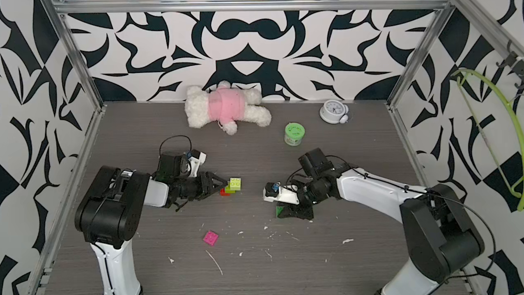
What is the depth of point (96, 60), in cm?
112.3
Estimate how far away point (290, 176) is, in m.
0.82
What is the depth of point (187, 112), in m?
1.12
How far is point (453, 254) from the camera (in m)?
0.47
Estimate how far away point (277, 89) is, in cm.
123.4
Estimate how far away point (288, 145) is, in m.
1.10
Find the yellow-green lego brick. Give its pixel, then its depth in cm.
(234, 184), 93.8 cm
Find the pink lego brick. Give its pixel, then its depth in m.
(210, 238), 0.871 m
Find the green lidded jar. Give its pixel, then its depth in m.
(295, 131), 1.085 m
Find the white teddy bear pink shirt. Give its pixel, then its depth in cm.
(226, 106), 109.9 cm
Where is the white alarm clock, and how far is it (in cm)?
(334, 111), 116.0 cm
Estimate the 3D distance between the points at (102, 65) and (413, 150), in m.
1.19
